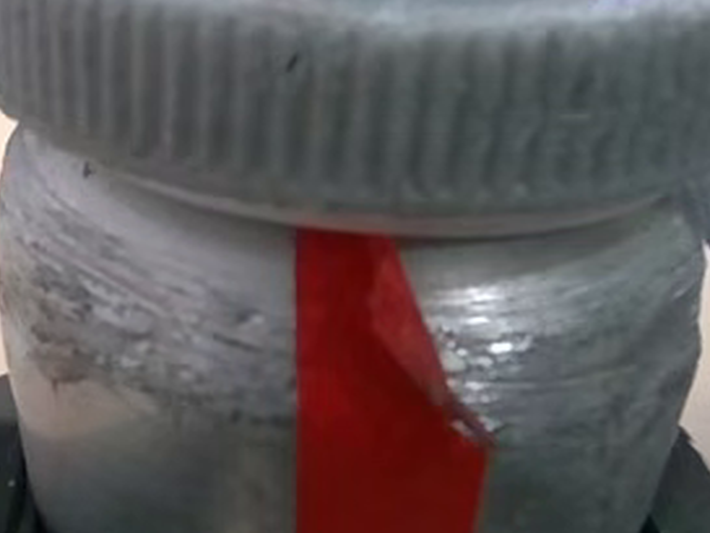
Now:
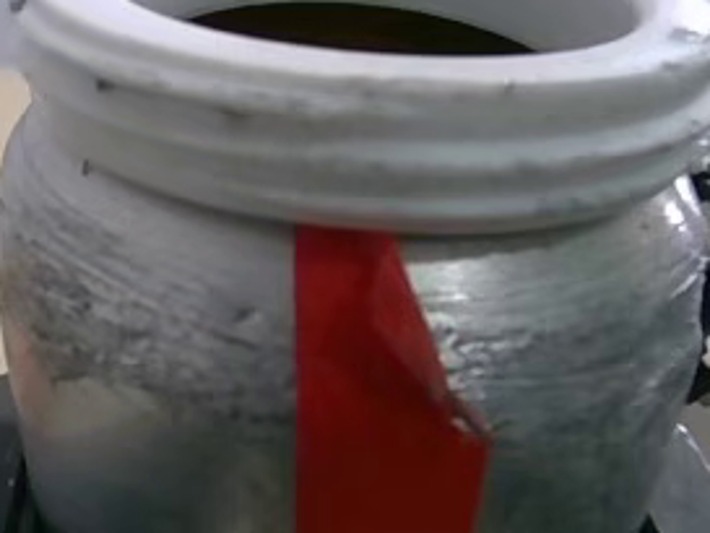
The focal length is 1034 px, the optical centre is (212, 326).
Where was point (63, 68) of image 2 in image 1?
moved
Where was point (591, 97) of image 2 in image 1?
moved
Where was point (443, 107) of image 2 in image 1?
moved
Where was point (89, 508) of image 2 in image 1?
on the gripper
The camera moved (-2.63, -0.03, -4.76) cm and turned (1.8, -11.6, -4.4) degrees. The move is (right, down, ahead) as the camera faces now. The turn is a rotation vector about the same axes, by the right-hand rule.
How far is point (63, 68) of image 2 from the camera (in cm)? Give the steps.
In image 1: it moved, so can't triangulate
Depth by eye ≈ 5.7 cm
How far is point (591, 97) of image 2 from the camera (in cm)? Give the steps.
In image 1: it moved, so can't triangulate
Depth by eye ≈ 5.3 cm
